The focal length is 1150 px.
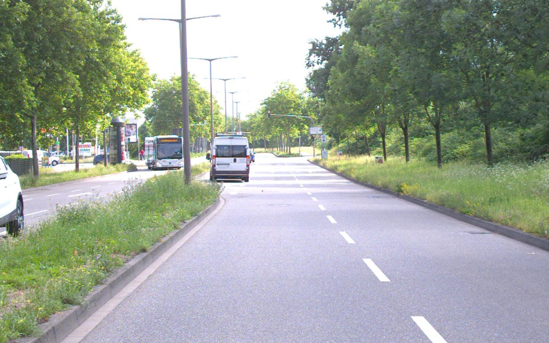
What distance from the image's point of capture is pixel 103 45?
6031 centimetres

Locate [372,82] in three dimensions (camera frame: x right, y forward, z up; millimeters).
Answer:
(6440, 75613, 5801)

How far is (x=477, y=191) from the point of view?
1235 inches

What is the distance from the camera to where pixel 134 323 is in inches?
405

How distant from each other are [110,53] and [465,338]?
62876 millimetres

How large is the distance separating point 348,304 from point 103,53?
51.1 metres

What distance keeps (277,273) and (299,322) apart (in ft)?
13.7

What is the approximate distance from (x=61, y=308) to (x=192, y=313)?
1848mm

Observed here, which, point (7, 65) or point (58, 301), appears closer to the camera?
point (58, 301)

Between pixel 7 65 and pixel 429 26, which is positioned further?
pixel 7 65

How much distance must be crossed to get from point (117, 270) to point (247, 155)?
50495 millimetres

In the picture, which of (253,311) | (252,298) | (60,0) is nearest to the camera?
(253,311)

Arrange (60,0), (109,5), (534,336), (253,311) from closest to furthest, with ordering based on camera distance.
(534,336) → (253,311) → (60,0) → (109,5)

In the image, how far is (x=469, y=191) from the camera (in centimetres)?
3142

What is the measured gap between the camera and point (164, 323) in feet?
34.1

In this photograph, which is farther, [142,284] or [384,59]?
[384,59]

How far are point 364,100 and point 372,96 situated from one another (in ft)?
9.31

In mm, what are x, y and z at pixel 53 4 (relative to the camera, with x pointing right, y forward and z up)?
(-10789, 56446, 8088)

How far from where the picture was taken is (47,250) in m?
13.8

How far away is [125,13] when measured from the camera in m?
72.2

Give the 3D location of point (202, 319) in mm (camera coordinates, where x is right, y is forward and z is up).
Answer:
(-654, 10505, -1341)

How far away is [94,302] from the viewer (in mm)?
10894

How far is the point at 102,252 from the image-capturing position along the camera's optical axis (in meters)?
14.4
